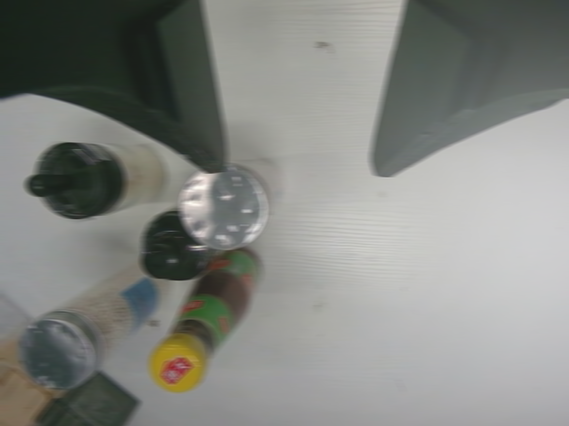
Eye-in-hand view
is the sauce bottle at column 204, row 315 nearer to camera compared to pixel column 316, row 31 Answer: yes
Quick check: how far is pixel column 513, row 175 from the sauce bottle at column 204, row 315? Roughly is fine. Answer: approximately 33 cm
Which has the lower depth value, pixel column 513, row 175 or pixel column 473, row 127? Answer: pixel column 473, row 127
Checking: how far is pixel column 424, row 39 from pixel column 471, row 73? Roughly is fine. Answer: approximately 3 cm
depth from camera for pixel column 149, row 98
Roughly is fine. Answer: approximately 7 cm
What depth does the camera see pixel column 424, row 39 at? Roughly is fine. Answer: approximately 9 cm
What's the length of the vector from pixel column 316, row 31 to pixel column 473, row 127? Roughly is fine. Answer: approximately 30 cm
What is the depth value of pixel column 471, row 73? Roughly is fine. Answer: approximately 7 cm
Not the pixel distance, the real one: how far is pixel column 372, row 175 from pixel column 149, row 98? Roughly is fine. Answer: approximately 31 cm
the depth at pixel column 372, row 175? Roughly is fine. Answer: approximately 36 cm
